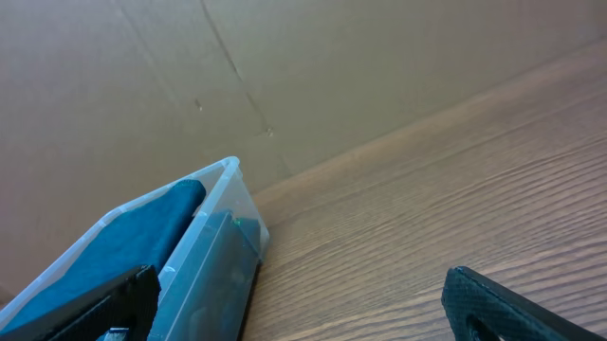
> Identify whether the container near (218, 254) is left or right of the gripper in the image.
Left
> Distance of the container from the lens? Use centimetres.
Roughly 34.7 cm
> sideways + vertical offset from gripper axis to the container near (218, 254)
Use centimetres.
Left 9.4 cm, then down 16.1 cm
